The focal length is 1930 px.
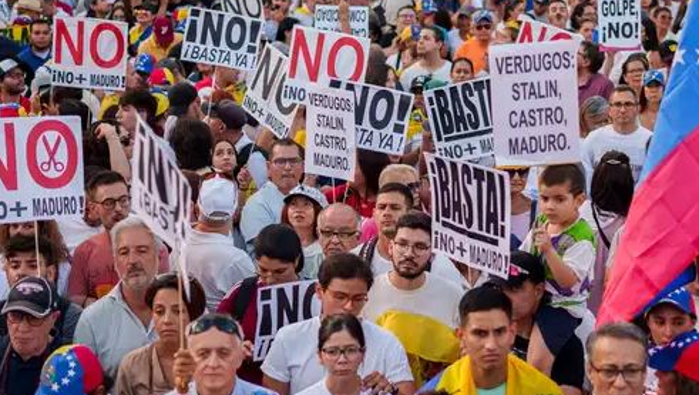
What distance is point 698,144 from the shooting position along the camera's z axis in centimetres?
900

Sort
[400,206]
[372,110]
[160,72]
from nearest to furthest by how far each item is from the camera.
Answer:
[400,206] → [372,110] → [160,72]

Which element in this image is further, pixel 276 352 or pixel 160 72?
pixel 160 72

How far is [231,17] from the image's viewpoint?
15.5m

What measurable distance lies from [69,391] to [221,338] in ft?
2.12

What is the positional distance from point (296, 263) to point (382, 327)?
82 cm

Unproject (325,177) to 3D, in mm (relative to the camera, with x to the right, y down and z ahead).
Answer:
(-169, -140, 13548)

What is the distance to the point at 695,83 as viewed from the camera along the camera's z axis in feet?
29.8

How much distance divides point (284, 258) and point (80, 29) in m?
6.52

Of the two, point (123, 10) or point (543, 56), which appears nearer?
point (543, 56)

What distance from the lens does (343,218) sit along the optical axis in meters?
10.1

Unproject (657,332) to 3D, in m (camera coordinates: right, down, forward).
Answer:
(1.36, 0.60, 8.48)

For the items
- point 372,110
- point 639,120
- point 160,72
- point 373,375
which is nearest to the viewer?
point 373,375

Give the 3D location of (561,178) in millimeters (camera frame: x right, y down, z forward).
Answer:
(1087, -95, 9848)

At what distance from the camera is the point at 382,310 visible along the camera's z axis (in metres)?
9.14

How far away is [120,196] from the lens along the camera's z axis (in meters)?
10.9

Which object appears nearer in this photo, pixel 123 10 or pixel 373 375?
pixel 373 375

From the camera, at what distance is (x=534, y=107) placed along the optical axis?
11.6 metres

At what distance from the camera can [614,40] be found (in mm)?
18255

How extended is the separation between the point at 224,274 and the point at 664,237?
2.55 m

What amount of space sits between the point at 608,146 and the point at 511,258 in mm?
4207

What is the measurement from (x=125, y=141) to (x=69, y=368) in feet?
18.6

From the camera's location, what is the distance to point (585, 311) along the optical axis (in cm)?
938
